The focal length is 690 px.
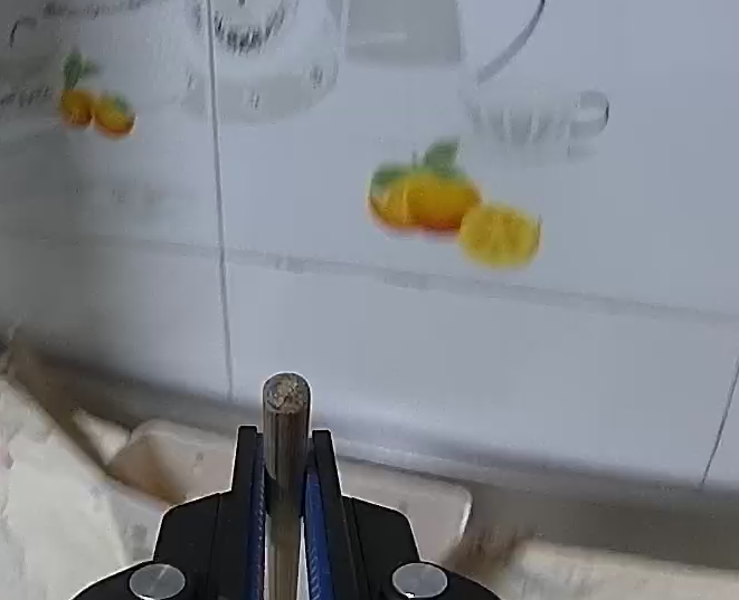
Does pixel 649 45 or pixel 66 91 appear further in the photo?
pixel 66 91

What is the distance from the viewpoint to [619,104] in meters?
0.331

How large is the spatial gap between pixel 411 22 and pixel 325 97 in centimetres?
6.6

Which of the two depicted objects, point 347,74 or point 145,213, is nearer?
point 347,74

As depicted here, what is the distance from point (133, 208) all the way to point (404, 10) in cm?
22.7

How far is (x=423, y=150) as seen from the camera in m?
0.373

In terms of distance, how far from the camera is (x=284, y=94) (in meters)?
0.383

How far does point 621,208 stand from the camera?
13.85 inches

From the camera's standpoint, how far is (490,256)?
38.5 cm

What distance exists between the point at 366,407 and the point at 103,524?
0.740ft

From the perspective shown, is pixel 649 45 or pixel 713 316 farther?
pixel 713 316

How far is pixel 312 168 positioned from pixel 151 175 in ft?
0.378

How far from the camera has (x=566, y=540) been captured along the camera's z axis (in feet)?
1.345

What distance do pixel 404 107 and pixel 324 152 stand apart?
55 millimetres

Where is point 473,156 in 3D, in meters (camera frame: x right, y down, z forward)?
(0.057, -0.077, 0.367)

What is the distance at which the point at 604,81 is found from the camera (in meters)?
0.329

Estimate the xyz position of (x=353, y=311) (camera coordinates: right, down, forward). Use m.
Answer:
(-0.010, 0.007, 0.426)

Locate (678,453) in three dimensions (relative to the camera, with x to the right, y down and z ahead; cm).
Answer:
(19.5, 9.5, 39.4)

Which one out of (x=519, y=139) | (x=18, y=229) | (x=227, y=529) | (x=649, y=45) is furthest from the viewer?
(x=18, y=229)

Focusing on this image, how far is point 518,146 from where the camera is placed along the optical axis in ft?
1.169

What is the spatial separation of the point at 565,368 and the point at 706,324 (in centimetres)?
8.9

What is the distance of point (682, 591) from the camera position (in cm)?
38.6

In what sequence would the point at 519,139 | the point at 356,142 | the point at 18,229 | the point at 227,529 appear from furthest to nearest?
the point at 18,229 → the point at 356,142 → the point at 519,139 → the point at 227,529
